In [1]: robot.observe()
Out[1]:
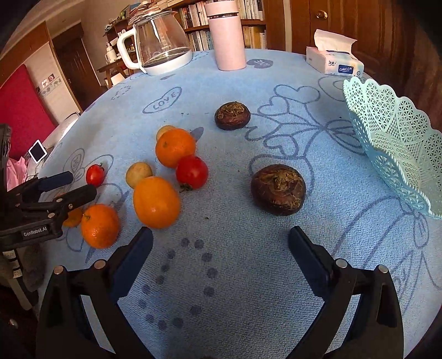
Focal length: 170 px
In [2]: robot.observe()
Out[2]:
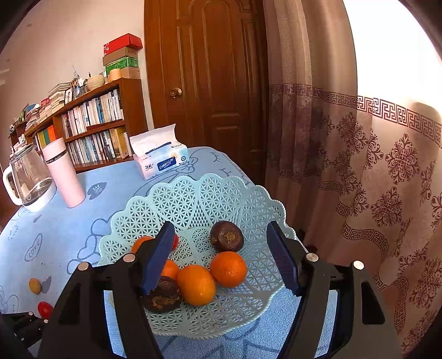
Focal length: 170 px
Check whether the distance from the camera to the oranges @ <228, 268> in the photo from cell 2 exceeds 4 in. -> Yes.
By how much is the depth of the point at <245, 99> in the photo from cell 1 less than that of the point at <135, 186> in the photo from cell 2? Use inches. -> 5.1 in.
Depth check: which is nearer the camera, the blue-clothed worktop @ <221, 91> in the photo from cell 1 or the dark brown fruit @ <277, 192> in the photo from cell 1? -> The dark brown fruit.
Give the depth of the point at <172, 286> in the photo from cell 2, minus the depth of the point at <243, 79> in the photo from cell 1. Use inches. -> -5.6 in.
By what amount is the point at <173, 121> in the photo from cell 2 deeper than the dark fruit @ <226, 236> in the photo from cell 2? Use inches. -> 35.2 in.
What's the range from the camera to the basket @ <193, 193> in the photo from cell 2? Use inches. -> 10.1 in.
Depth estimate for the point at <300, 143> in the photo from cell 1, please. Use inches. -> 6.3 in.
